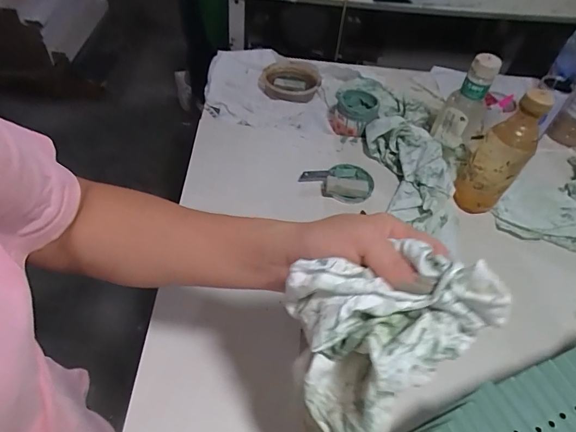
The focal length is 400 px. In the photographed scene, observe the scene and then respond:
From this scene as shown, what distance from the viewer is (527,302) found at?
2.143ft

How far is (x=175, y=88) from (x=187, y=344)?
80.55 inches

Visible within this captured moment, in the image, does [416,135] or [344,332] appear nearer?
[344,332]

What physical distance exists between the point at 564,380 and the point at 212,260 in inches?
13.10

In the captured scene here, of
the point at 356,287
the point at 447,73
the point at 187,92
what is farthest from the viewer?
the point at 187,92

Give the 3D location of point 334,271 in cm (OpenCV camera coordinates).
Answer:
(3.0, 3.6, 25.3)

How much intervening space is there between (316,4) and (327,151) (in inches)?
39.63

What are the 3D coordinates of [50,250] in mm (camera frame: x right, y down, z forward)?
(-204, 30, 341)

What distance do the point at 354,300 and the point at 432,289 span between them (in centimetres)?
4.8

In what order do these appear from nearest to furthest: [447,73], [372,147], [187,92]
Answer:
1. [372,147]
2. [447,73]
3. [187,92]

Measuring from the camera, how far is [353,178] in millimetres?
685

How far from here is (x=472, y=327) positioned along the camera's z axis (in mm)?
240

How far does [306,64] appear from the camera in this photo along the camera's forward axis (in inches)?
37.47

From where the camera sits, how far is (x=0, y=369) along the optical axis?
23.0 centimetres

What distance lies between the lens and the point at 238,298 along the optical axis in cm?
52.1

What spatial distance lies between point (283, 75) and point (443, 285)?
80.8 cm

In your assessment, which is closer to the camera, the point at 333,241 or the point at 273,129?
the point at 333,241

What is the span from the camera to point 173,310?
20.04 inches

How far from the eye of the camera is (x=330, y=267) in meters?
0.254

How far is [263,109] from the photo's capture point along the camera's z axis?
2.746 feet

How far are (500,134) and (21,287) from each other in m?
0.619

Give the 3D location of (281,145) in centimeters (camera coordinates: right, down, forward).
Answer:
(-1.2, -13.4, 75.3)

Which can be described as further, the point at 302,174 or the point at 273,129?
the point at 273,129
